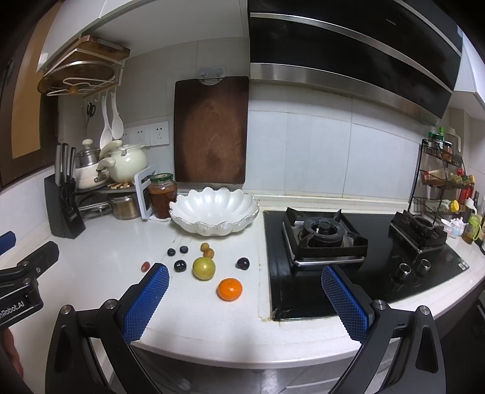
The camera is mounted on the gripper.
Side to side, the width of the green fruit near 202,267 is about 4.7 cm.
In this image, the depth of the stove near 393,271 is roughly 35.3 cm.
Relative to the camera, the green lid near 164,177 sits at a depth of 57.6 cm.
